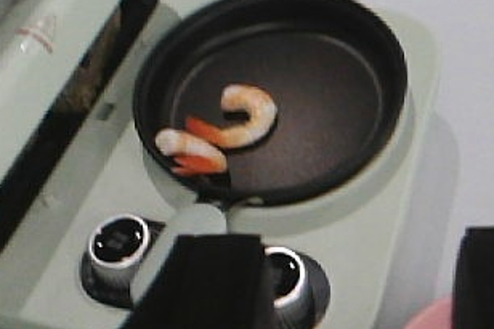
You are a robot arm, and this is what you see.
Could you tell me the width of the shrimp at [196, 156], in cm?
3.3

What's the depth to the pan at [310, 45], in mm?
521

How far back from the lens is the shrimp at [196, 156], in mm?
440

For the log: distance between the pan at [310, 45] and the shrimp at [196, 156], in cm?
12.0

